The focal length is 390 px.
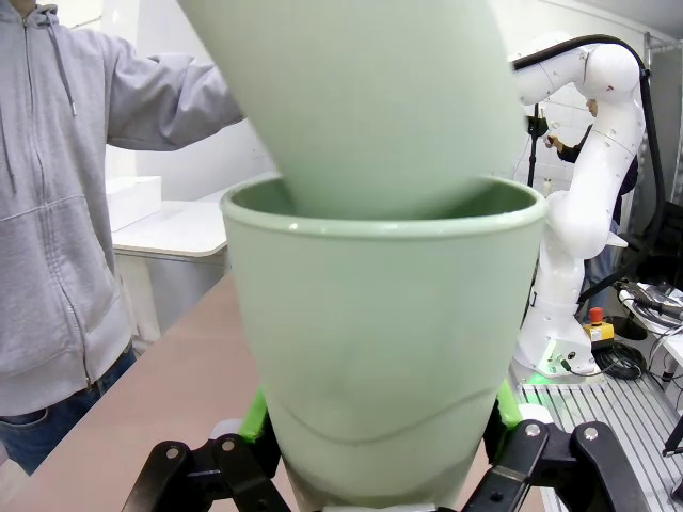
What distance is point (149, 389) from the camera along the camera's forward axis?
1.650ft

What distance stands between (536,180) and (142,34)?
3.10m

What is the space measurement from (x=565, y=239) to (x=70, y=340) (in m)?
0.88

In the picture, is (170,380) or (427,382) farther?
(170,380)

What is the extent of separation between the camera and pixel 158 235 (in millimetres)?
1208

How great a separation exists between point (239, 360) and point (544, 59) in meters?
0.77

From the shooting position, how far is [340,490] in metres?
0.09

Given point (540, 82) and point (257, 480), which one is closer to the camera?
point (257, 480)

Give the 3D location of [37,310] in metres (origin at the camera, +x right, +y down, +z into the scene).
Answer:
(-0.410, 0.065, 0.404)

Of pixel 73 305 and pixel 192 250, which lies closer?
pixel 73 305

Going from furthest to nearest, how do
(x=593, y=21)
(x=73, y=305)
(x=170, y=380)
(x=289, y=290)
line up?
(x=593, y=21), (x=170, y=380), (x=73, y=305), (x=289, y=290)

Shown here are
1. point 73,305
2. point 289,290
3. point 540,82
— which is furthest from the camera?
point 540,82

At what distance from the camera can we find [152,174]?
6.604ft

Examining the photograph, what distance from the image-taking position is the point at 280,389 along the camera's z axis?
0.282 feet

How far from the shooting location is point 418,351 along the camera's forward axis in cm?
7.1

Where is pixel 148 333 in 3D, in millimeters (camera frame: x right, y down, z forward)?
(-1134, 413, 2052)

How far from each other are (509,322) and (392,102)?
0.166ft

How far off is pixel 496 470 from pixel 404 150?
7.4 cm

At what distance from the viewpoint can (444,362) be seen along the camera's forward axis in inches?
2.87

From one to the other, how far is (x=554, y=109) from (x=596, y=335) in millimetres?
3082

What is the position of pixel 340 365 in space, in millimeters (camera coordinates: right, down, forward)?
(0, 20, 73)

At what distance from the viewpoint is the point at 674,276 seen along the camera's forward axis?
2.19 meters

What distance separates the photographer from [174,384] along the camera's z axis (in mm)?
522
